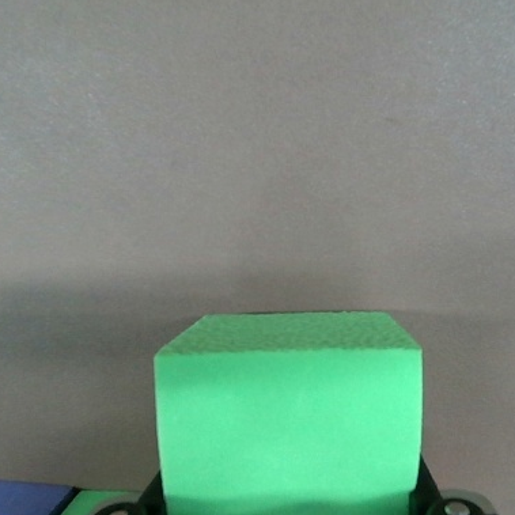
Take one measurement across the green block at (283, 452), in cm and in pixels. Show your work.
Physical size ≈ 5.9 cm
Endpoints: (159, 452), (419, 452)
Size in pixels = 419 − 159 = 260 px
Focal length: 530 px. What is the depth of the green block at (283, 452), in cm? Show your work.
Distance = focal length × physical size / size in pixels = 530 × 5.9 / 260 = 12.0 cm
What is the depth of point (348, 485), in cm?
11.9
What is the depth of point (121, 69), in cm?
17.8
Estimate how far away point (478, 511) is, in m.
0.112
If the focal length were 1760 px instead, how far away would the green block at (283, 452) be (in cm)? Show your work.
Distance = focal length × physical size / size in pixels = 1760 × 5.9 / 260 = 39.9 cm
